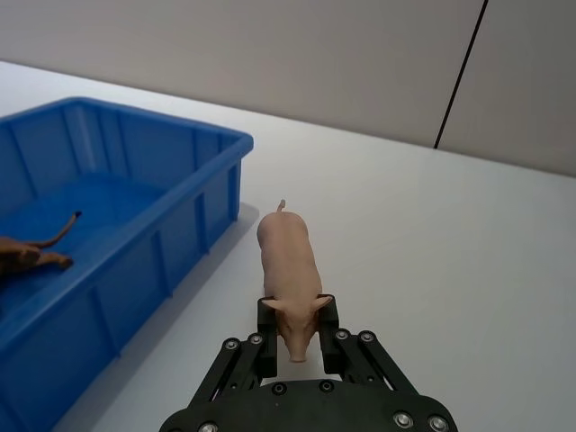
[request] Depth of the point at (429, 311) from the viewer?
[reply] Looks like 24.8 centimeters.
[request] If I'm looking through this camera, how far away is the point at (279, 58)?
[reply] Roughly 48.0 centimeters.
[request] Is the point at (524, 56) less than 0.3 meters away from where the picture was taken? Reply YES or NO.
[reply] NO
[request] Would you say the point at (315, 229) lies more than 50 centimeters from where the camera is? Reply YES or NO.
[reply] NO
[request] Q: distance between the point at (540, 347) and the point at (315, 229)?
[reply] 18.0 centimeters
